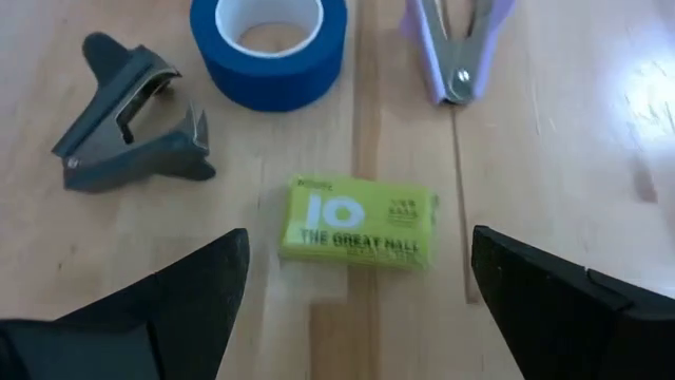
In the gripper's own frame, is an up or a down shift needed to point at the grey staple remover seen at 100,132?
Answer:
Up
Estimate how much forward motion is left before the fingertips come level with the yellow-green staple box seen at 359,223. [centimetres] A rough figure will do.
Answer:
1cm
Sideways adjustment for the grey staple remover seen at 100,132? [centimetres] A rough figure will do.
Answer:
9cm left
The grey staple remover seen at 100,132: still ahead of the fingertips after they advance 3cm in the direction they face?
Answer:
No
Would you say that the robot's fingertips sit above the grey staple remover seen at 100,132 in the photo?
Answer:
No
